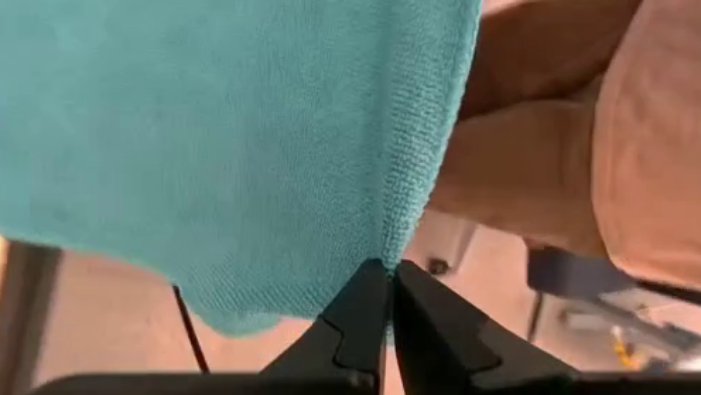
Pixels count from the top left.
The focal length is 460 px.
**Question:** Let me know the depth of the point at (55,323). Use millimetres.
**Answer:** 216 millimetres

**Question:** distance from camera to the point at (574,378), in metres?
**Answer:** 0.037 metres

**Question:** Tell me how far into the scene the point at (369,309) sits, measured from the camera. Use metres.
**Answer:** 0.078 metres

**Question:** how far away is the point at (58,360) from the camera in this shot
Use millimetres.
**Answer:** 218 millimetres

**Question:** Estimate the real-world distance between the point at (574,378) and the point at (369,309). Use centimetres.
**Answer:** 4.4 centimetres

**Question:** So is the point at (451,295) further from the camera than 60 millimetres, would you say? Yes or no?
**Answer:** yes

